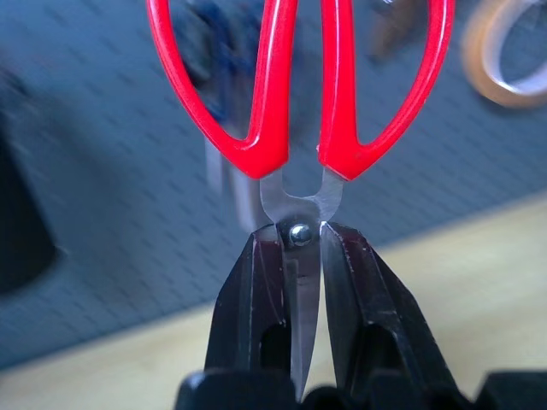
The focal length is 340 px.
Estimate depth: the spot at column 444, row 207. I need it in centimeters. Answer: 36.4 cm
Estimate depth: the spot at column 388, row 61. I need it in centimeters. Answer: 26.7 cm
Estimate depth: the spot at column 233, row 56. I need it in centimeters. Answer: 23.1 cm
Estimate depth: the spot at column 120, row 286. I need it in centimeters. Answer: 34.1 cm
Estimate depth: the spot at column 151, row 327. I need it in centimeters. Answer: 38.1 cm
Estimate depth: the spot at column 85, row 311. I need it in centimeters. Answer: 35.1 cm
